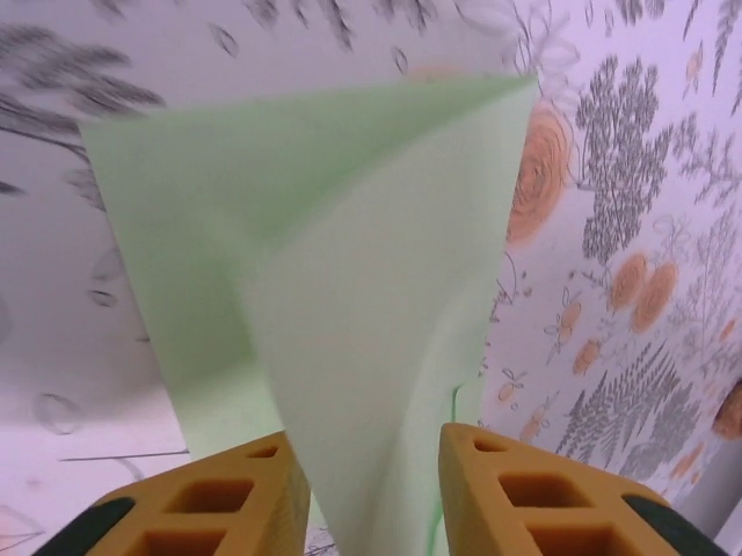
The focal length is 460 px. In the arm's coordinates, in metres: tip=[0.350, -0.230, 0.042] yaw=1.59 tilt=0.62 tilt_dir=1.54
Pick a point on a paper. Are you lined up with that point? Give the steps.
Paper: pixel (351, 209)
Where the gripper would land if it went straight down: (303, 371)
Offset right in the picture ~ 0.015 m
Offset up in the picture ~ 0.041 m
Picture right, in the arm's axes = (cos(yaw), sin(yaw)) = (cos(1.59), sin(1.59)) = (-0.019, 1.000)
Picture up, in the arm's axes = (-sin(yaw), cos(yaw)) = (-1.000, -0.019)
Move = offset right * picture right + offset up * picture up = 0.015 * (-0.019, 1.000) + 0.041 * (-1.000, -0.019) = (-0.041, 0.014) m
New position = tip + move = (0.350, -0.230) + (-0.041, 0.014) = (0.309, -0.216) m
Distance to move = sqrt((-0.041)**2 + 0.014**2) = 0.043 m
Lined up (within 0.02 m)? 0.043 >= 0.02, so no
